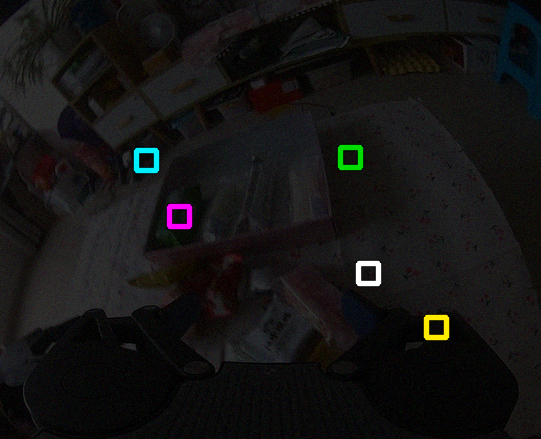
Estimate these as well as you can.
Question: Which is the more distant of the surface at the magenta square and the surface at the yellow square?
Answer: The surface at the magenta square

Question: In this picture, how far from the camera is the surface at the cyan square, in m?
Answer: About 1.279 metres

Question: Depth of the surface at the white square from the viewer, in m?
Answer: About 0.237 metres

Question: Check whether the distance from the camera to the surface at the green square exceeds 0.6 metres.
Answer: No

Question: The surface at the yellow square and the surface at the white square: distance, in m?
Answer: About 0.174 metres

